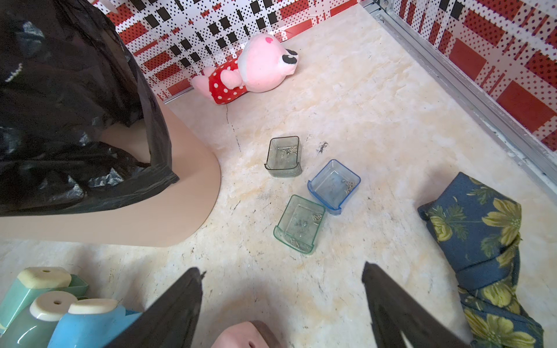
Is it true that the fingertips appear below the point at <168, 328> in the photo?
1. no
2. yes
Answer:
1
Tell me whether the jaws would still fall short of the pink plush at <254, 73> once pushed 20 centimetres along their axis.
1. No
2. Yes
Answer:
2
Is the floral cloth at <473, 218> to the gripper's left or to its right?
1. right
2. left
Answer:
1
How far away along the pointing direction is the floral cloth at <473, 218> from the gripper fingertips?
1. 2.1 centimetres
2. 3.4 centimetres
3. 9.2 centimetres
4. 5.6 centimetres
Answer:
3
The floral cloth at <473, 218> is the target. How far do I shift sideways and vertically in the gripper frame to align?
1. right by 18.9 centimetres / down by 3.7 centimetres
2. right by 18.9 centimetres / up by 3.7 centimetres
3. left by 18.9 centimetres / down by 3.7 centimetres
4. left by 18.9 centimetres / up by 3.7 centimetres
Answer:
1
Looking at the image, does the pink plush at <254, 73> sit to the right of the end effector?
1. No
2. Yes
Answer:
1
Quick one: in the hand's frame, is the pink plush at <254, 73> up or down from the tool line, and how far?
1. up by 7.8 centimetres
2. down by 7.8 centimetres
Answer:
1
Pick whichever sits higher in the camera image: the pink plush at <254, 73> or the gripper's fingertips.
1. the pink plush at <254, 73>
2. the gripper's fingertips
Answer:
1
